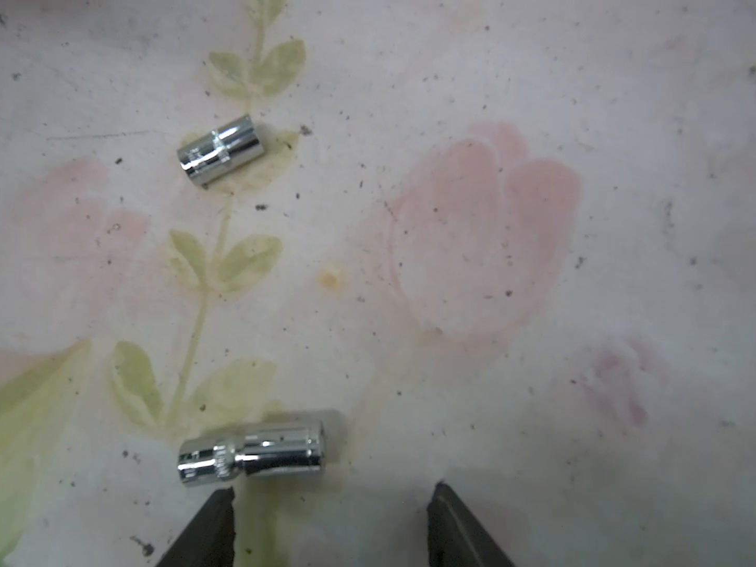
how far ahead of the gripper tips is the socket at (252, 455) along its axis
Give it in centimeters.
1.0 centimeters
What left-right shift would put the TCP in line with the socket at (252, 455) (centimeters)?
Left 2.2 centimeters
